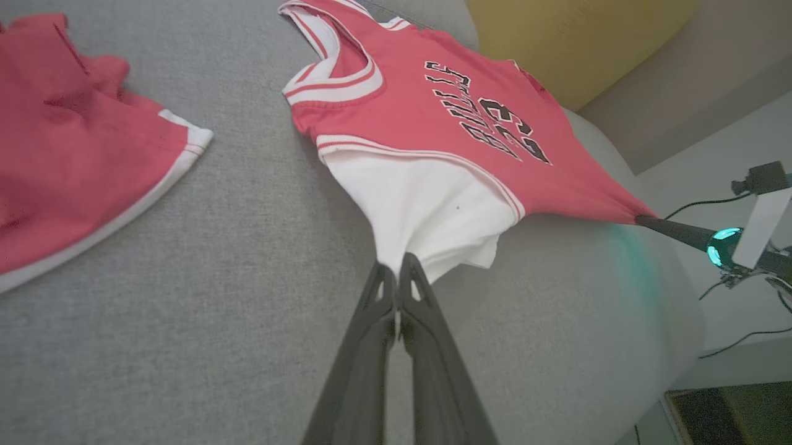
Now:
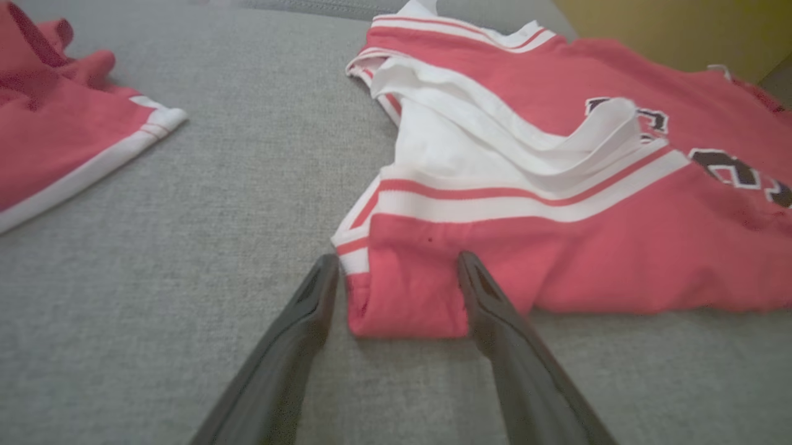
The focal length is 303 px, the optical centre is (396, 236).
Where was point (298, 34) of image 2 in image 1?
[268, 37]
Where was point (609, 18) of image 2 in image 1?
[501, 28]
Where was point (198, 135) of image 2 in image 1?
[226, 152]
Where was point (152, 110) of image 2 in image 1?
[186, 129]
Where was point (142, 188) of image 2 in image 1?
[202, 200]
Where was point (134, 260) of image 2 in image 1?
[220, 254]
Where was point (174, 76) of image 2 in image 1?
[179, 84]
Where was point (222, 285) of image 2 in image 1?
[281, 267]
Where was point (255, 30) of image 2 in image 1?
[227, 25]
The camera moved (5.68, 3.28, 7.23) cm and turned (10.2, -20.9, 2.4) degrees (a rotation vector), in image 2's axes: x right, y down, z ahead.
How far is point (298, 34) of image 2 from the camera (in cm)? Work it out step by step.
Match in image 1: (268, 37)
Lens distortion: small
Without the rotation = (268, 37) rotated by (-10.2, 20.9, -2.4) degrees = (385, 121)
Parallax in x = 385 - 298 = 87 px
Pixels from centre = 385 - 396 = -11 px
Depth = (focal length * move right - pixels from centre * move ahead) / parallax = (303 * 5.68 - (-11) * 7.23) / 87 = (1721.04 - (-79.53)) / 87 = 1800.57 / 87 = 20.7 cm
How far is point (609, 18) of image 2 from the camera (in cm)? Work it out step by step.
Match in image 1: (501, 28)
Lens distortion: too large to triangulate
Depth by eye ≈ 48.9 cm
